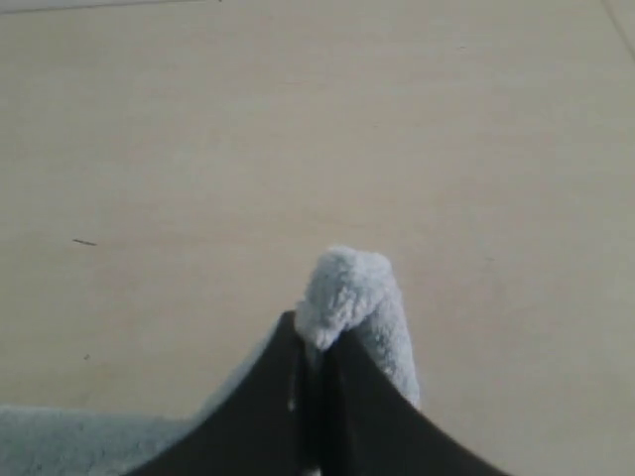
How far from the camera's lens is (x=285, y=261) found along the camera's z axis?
13.73 inches

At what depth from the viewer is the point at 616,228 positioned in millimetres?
368

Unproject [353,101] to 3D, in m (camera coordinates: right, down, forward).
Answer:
(0.031, -0.097, 0.414)

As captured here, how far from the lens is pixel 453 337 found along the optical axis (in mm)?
329

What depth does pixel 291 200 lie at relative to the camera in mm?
370

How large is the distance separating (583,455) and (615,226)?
0.17m

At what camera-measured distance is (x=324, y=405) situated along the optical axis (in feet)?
0.31

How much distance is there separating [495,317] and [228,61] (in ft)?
0.99

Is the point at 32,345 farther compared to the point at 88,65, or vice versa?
the point at 88,65

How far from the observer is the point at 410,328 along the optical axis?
1.084 ft

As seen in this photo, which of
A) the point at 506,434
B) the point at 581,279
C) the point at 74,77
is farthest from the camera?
the point at 74,77

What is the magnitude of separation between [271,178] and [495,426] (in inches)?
8.98

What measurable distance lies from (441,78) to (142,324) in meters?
0.31

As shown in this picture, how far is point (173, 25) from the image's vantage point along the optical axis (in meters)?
0.45

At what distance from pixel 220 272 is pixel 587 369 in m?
0.25

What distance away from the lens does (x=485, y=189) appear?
379mm

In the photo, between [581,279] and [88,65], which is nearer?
[581,279]

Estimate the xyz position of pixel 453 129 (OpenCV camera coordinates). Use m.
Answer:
(0.113, -0.072, 0.404)

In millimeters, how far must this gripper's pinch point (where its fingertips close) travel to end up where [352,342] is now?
23

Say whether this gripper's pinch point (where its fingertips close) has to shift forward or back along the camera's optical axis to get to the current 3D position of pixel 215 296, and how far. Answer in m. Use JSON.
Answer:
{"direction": "forward", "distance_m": 0.215}

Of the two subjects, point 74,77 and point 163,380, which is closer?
point 163,380

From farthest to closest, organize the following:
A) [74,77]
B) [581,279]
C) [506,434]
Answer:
1. [74,77]
2. [581,279]
3. [506,434]

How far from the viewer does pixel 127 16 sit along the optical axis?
45.2 centimetres

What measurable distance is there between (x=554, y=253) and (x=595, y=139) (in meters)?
0.11

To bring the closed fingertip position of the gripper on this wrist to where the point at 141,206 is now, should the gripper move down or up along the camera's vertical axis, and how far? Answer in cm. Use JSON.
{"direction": "up", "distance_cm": 3.9}

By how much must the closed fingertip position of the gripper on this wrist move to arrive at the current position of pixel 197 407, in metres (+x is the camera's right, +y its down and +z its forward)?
(-0.073, 0.087, 0.186)

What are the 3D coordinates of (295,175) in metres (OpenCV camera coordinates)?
(-0.017, -0.032, 0.380)
